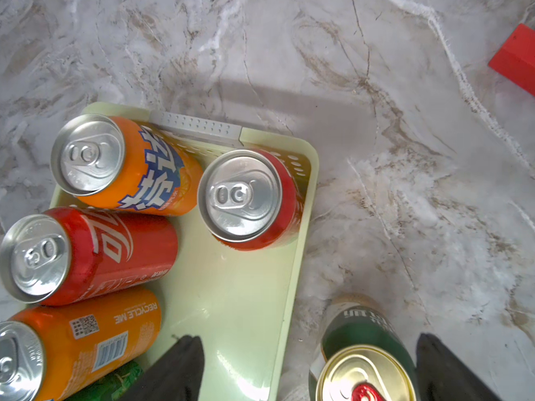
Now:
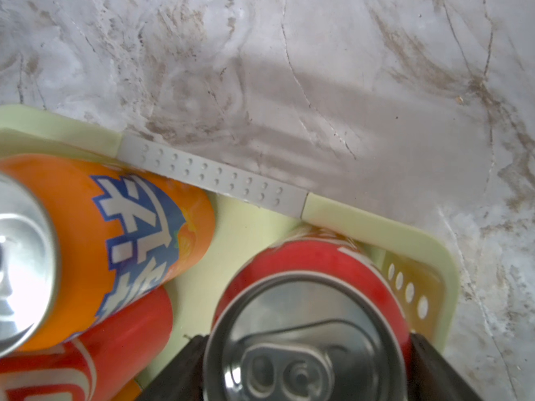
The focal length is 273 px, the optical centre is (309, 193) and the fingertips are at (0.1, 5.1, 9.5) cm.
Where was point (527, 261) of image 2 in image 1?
[407, 186]
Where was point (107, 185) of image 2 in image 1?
[144, 129]
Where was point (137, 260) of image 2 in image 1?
[157, 167]
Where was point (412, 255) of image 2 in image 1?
[294, 150]
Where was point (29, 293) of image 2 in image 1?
[111, 166]
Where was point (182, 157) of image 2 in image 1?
[180, 117]
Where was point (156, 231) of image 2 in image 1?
[167, 159]
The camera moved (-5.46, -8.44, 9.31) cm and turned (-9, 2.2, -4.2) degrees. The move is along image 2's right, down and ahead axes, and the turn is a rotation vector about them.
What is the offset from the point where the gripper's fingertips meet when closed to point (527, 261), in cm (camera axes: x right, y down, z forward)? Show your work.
In image 1: (407, 186)
Lens distortion: small
Without the rotation = (407, 186) rotated by (9, -2.2, 4.2) degrees = (398, 150)
Disparity in x = 398 - 527 = -129 px
Pixels from centre = 398 - 309 = 89 px
Depth = (focal length * move right - pixels from centre * move ahead) / disparity = (273 * (-5.46) - 89 * 9.31) / (-129) = (-1490.58 - 828.59) / (-129) = -2319.17 / (-129) = 18.0 cm
Right of the camera ≈ 14.4 cm
Down from the camera ≈ 4.2 cm
Offset = (right, down, depth) - fingertips = (14.4, 4.2, 18.0) - (0.1, 5.1, 9.5) = (14.3, -0.9, 8.5) cm
Between the fingers? no
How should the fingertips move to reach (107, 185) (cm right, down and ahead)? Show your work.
In image 1: (144, 129)
Lens distortion: small
Without the rotation = (144, 129) rotated by (9, -2.2, 4.2) degrees = (127, 66)
Disparity in y = 66 - 185 = -119 px
Pixels from centre = 66 - 193 = -127 px
Depth = (focal length * move down - pixels from centre * move ahead) / disparity = (273 * (-8.44) - (-127) * 9.31) / (-119) = (-2304.12 - (-1182.37)) / (-119) = -1121.75 / (-119) = 9.4 cm
Right of the camera = (x - centre x) * depth / focal length = (107 - 309) * 9.4 / 273 = -7.0 cm
Down from the camera = (y - centre y) * depth / focal length = (185 - 193) * 9.4 / 273 = -0.3 cm
Offset = (right, down, depth) - fingertips = (-7.0, -0.3, 9.4) - (0.1, 5.1, 9.5) = (-7.1, -5.4, -0.1) cm
Between the fingers? no
